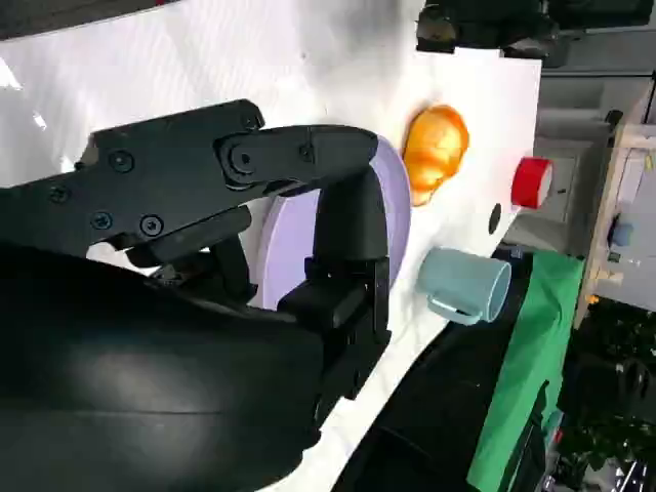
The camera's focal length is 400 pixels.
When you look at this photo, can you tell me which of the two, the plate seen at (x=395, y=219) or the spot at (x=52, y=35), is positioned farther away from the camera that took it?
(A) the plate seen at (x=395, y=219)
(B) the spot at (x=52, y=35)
A
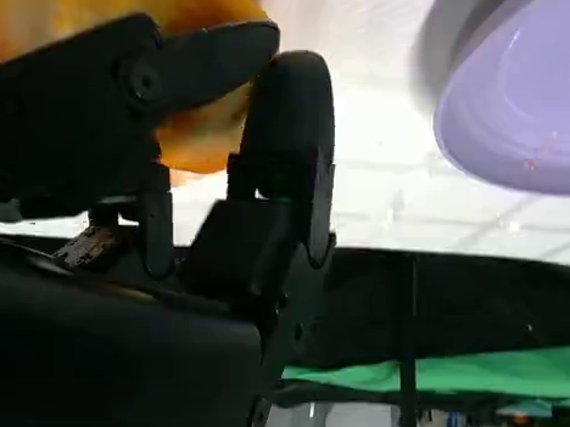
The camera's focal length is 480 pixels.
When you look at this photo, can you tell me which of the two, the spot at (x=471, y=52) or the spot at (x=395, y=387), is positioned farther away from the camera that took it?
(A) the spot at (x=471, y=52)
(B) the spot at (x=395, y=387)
B
